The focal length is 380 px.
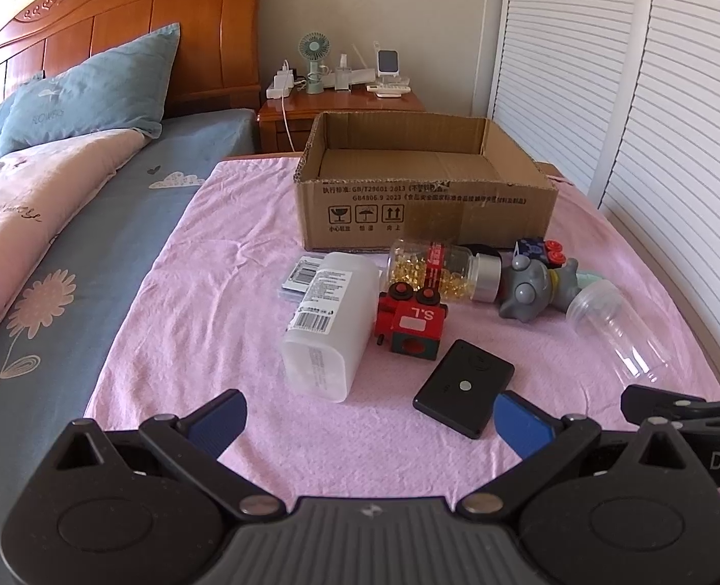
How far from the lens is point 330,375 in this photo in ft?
0.740

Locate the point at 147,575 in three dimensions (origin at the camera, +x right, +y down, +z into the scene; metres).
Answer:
(-0.031, 0.041, 0.037)

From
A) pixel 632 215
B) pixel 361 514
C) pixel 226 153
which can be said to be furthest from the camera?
pixel 226 153

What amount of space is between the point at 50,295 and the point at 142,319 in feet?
1.018

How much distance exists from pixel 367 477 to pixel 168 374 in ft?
0.550

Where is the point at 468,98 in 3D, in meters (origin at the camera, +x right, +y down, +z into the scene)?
(0.413, -0.756, 1.289)

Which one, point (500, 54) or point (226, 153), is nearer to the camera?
point (226, 153)

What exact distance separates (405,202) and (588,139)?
69.2cm

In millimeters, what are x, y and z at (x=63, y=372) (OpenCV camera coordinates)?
(-358, 93, 345)

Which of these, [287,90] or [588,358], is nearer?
[588,358]

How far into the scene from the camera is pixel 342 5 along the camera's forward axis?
3.371ft

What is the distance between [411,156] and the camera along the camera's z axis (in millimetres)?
517

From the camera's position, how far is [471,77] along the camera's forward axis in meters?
1.228

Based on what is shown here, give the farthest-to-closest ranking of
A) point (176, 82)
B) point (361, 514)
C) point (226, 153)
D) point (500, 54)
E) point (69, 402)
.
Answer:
point (500, 54)
point (176, 82)
point (226, 153)
point (69, 402)
point (361, 514)

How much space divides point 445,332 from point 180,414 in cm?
20.8

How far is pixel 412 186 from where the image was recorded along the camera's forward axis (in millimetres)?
319

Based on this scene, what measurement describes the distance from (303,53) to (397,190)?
0.972 meters

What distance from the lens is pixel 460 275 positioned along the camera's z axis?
0.964ft

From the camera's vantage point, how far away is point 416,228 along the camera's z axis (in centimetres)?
34.9

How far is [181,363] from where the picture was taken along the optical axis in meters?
0.268

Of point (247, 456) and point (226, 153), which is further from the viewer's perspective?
point (226, 153)

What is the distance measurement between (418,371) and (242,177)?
0.379 meters

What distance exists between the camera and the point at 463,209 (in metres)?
0.336
